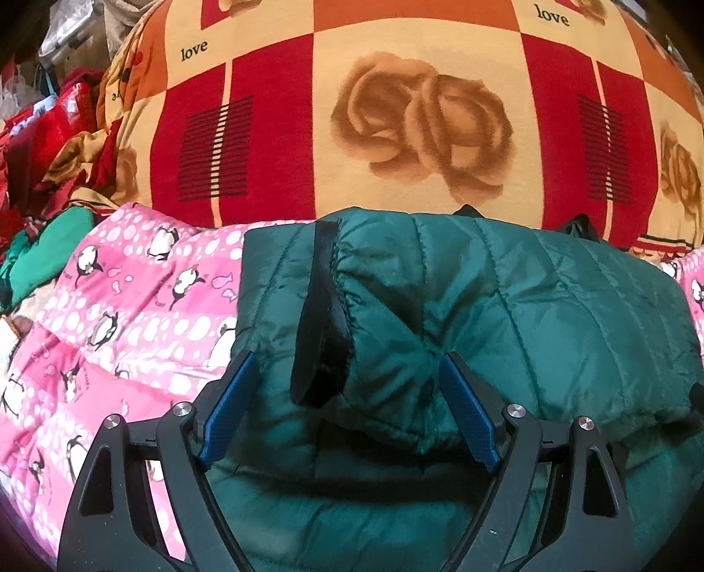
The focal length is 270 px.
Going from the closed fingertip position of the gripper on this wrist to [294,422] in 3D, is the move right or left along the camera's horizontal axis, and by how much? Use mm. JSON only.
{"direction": "left", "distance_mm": 23}

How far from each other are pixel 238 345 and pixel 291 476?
71 mm

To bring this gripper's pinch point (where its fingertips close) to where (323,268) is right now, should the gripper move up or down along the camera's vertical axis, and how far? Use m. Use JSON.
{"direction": "up", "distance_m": 0.044}

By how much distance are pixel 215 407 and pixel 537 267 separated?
6.66 inches

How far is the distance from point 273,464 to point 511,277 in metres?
0.150

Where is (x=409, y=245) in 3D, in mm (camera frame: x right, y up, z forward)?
(31, 22, 133)

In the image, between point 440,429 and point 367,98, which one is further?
point 367,98

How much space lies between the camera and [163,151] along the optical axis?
0.303 metres

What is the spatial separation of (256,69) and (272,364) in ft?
1.194

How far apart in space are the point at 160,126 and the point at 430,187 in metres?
0.415

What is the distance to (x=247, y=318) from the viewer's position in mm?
139

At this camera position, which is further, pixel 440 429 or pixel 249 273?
pixel 249 273

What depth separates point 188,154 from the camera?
11.81 inches

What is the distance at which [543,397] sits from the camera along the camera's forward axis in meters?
0.083

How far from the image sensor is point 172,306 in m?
0.216

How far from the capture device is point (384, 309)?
109mm

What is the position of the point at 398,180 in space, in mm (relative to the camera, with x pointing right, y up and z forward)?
(52, 114, 267)

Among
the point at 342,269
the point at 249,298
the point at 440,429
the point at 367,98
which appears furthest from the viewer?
the point at 367,98

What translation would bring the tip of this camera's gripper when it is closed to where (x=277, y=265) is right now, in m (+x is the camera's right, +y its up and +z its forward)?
(-0.043, 0.049, 0.032)

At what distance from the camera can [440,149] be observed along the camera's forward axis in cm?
24.9

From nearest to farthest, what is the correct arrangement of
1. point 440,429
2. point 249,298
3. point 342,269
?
point 440,429, point 342,269, point 249,298

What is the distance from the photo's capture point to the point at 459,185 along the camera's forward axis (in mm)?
257

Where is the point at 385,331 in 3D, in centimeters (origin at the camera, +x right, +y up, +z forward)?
(1.4, -1.6, 10.2)

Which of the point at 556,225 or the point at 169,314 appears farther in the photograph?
the point at 556,225

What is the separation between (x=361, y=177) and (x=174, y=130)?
0.991 feet

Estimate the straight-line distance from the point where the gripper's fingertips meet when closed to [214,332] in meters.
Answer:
0.117

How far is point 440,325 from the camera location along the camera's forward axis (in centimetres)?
11.8
